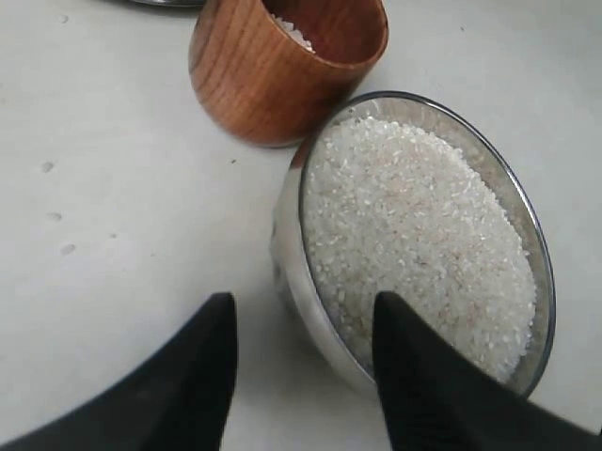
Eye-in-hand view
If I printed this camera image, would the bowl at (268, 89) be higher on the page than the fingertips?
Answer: yes
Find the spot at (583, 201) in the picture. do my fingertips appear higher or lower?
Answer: lower
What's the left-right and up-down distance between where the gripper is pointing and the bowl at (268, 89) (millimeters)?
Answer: left 14, up 50
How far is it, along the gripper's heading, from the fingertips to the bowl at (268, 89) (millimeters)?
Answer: 88
